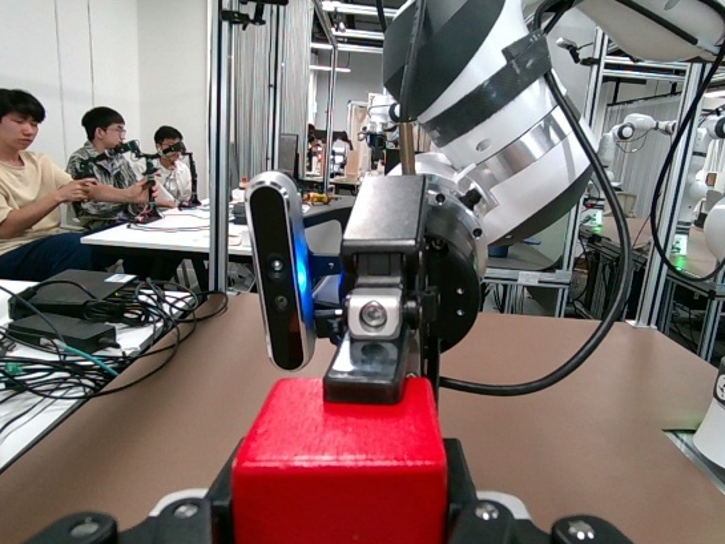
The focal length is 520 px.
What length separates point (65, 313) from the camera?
1.18m

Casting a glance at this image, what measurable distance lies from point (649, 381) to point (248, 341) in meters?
0.86

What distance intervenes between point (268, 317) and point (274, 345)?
0.043 feet

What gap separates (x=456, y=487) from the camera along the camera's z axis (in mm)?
129

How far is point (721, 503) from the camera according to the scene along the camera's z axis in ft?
2.18

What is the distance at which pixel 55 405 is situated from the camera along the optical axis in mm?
828

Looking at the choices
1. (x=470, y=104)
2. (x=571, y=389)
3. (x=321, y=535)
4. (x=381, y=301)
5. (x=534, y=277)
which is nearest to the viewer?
(x=321, y=535)

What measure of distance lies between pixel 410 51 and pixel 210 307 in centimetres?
115.0

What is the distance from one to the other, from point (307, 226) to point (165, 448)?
610 mm

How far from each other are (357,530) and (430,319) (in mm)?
107

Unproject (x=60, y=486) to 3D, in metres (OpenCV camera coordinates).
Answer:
(-0.367, 0.261, 0.637)

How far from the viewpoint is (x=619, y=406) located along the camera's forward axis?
3.049 ft

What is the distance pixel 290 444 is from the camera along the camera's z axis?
0.397 ft

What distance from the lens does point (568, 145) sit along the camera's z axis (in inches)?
12.79

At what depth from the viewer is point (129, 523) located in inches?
22.81

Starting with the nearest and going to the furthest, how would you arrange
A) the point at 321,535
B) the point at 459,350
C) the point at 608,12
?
the point at 321,535 < the point at 608,12 < the point at 459,350

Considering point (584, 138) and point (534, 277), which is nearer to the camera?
point (584, 138)

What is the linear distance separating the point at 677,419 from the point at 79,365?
1.08 meters

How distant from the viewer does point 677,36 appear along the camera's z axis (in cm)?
37.7

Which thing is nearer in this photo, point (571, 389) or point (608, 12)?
point (608, 12)

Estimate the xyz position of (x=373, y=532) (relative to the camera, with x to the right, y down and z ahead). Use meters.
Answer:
(0.002, 0.058, 0.115)

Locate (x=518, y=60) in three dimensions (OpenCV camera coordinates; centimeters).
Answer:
(9.5, -12.8, 30.8)

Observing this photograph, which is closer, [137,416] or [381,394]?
[381,394]
